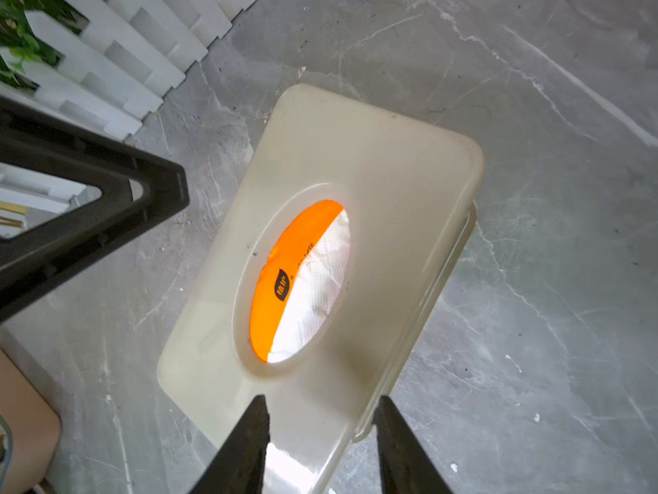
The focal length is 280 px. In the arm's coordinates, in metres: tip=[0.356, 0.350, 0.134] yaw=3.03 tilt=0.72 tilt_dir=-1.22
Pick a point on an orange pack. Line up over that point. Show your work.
Orange pack: pixel (275, 276)
Spot straight below the gripper: (345, 383)
Gap right in the image ≈ -0.040 m
Gap up in the image ≈ 0.047 m
Image right, in the arm's axes = (cos(yaw), sin(yaw)) = (cos(3.03), sin(3.03)) = (-0.994, 0.111)
Image up, in the arm's axes = (-sin(yaw), cos(yaw)) = (-0.111, -0.994)
Move = gap right × image right + gap up × image up = -0.040 × (-0.994, 0.111) + 0.047 × (-0.111, -0.994) = (0.035, -0.051) m
Goal = tip + move = (0.356, 0.350) + (0.035, -0.051) = (0.391, 0.299) m
Distance to move = √(0.035² + (-0.051)²) = 0.062 m
Already lined up (within 0.02 m)? 0.062 ≥ 0.02, so no
